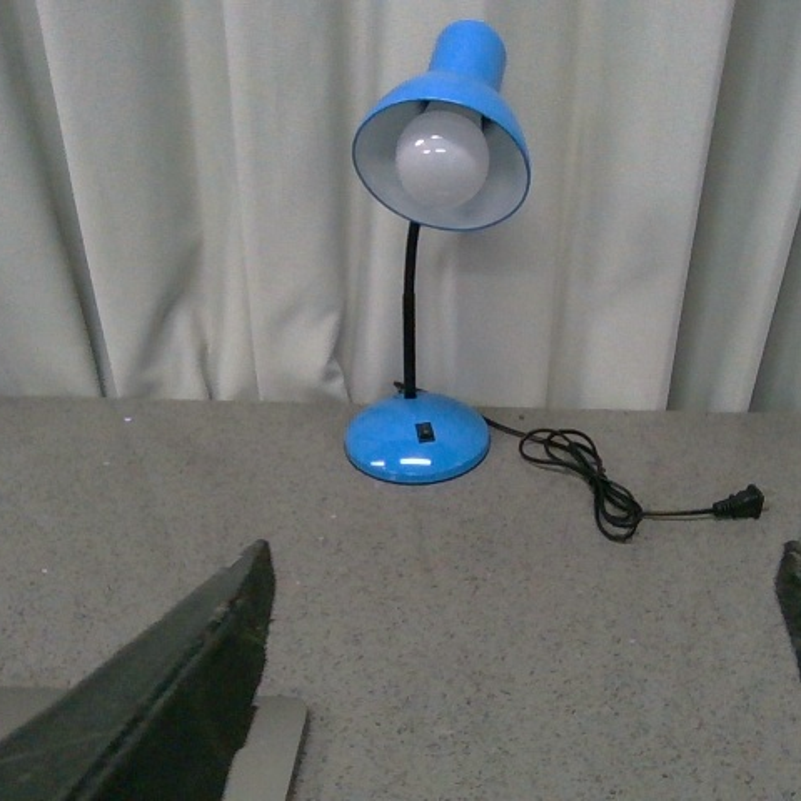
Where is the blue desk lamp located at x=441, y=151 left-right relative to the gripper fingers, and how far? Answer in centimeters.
1.9 cm left
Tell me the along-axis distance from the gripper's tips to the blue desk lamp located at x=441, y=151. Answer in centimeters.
~34.4 cm
